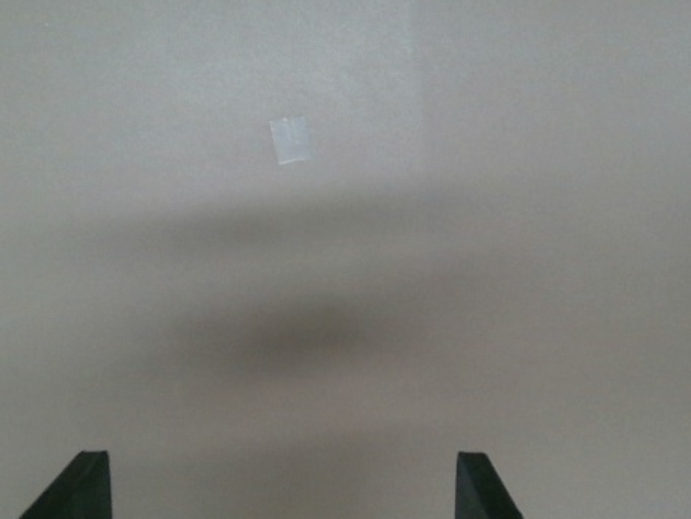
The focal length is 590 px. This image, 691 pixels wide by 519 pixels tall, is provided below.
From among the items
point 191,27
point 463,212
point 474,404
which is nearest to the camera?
point 191,27

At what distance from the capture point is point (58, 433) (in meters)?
0.433

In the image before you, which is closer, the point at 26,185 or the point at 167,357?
the point at 26,185

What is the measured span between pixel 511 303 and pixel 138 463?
1.009 ft

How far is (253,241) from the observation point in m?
0.416

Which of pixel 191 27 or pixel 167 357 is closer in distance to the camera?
pixel 191 27

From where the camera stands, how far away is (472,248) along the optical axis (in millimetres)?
431

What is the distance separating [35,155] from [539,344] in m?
0.389

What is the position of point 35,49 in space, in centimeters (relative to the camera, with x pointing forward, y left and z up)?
(37.4, 20.5, 13.9)

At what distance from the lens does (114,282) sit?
0.413 m

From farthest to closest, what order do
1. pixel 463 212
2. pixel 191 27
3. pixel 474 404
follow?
pixel 474 404
pixel 463 212
pixel 191 27

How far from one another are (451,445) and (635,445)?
150mm

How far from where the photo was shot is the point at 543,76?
1.342 feet

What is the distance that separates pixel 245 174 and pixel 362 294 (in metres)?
0.120

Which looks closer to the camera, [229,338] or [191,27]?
[191,27]

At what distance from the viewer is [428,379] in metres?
0.450

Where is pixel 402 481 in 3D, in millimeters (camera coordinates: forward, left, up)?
(466, -45, -174)

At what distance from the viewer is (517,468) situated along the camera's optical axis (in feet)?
1.553

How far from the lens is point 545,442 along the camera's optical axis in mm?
470

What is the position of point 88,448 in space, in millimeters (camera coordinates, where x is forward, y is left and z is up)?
(437, 195, -143)

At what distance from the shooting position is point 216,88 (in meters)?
0.390

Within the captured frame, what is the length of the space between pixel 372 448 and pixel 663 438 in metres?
0.233

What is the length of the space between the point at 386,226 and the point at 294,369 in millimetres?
127
